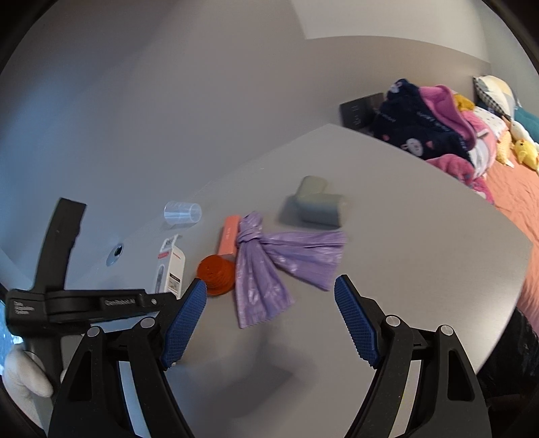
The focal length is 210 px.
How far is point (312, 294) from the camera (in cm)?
18.7
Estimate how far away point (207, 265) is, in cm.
21.6
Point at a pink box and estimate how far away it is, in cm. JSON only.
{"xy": [227, 247], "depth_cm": 24.0}
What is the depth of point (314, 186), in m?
0.244
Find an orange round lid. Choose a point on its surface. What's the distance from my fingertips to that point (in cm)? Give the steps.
Where the fingertips would meet: at (273, 283), depth ~ 12.9 cm
Orange round lid: at (216, 271), depth ~ 20.6 cm
Forward = object depth - fingertip depth = 20.6 - 12.9 = 7.7 cm
Right of the fingertips ~ -5.9 cm
Down from the fingertips ~ 1.0 cm
Distance = sqrt(forward**2 + right**2 + down**2) = sqrt(7.7**2 + (-5.9)**2 + 1.0**2) = 9.8 cm
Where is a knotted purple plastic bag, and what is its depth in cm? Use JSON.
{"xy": [311, 257], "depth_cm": 20.7}
